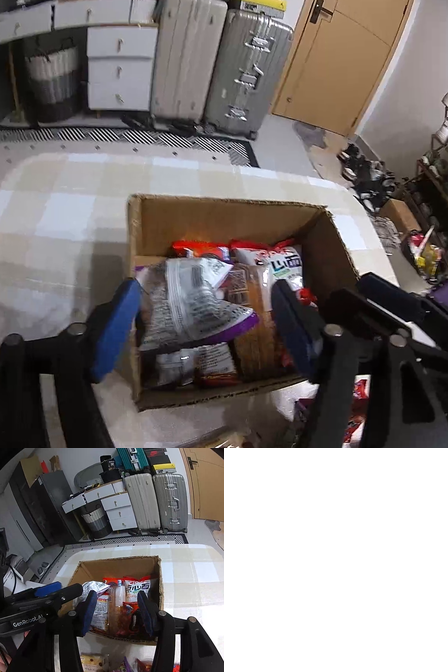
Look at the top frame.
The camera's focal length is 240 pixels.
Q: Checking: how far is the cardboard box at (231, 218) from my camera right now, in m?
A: ~0.25 m
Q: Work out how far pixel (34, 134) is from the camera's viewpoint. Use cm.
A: ~115 cm
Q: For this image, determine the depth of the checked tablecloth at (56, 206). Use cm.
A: ~29 cm
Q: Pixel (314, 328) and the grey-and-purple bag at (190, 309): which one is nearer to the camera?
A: pixel (314, 328)
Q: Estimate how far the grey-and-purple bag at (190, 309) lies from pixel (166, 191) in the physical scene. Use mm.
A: ~239 mm
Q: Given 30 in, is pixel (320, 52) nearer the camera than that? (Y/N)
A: N
